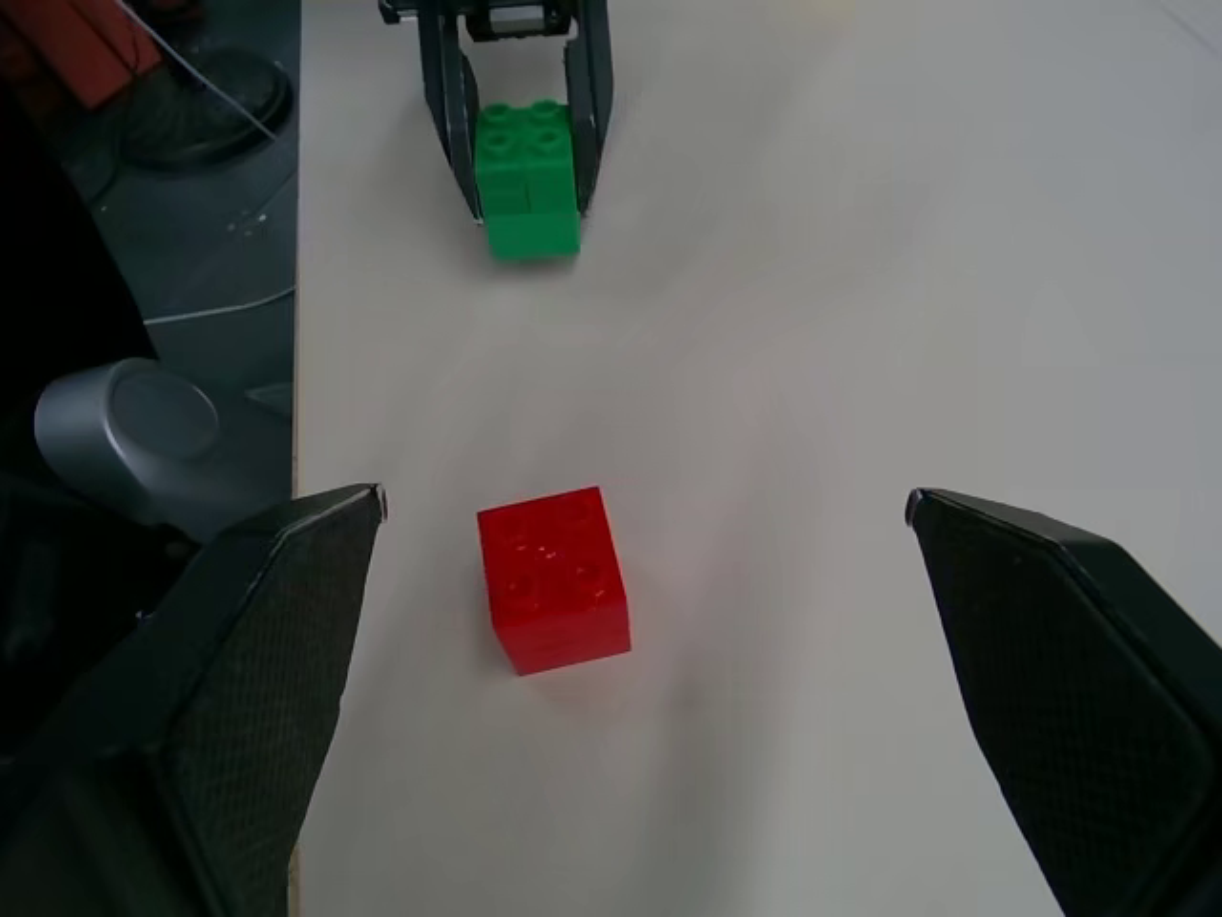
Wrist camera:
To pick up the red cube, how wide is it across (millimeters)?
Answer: Around 31 millimetres.
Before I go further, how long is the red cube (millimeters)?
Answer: Around 44 millimetres.
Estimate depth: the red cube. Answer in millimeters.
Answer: Around 172 millimetres.
